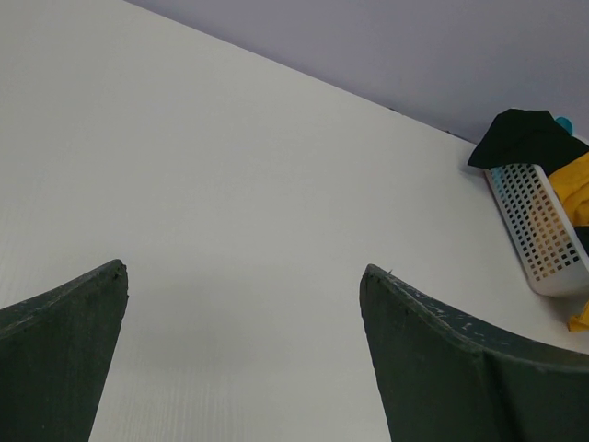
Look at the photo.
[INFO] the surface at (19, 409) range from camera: 0.077 m
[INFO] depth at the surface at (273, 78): 0.600 m
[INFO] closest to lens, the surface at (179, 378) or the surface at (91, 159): the surface at (179, 378)
